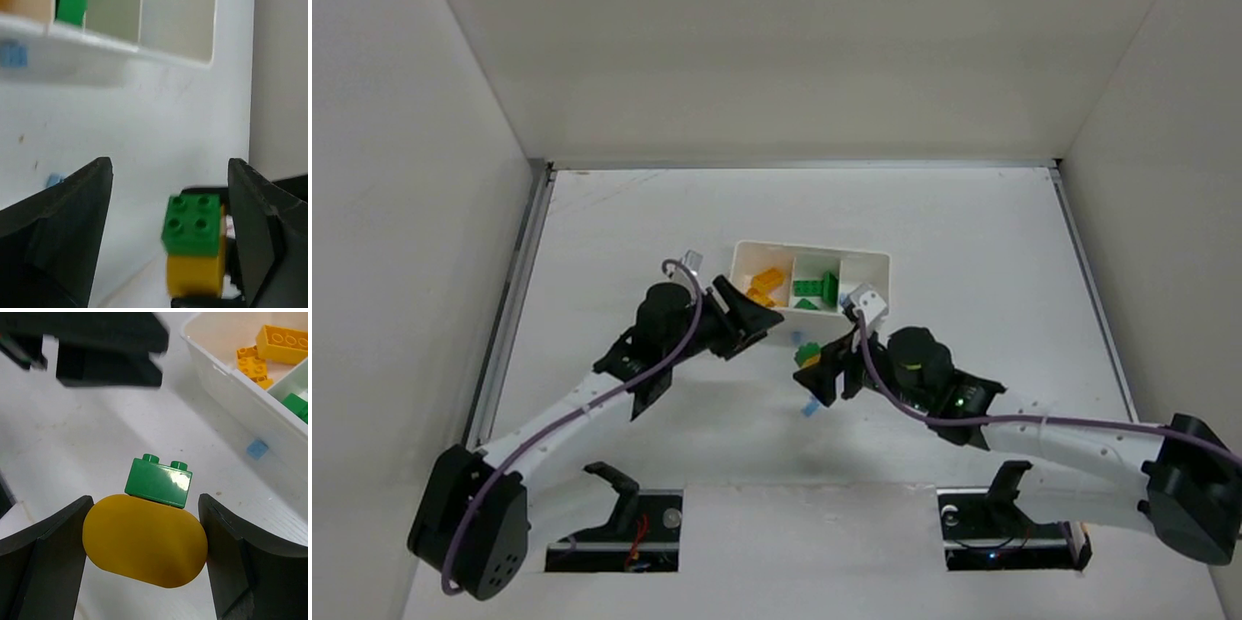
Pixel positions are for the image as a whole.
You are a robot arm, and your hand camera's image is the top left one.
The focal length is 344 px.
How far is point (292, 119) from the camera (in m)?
0.76
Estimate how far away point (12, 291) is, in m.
0.06
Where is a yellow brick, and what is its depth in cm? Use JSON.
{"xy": [197, 272], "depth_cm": 20.3}
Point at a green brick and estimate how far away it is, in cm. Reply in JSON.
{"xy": [192, 224], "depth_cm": 19.9}
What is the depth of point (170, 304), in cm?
50.1
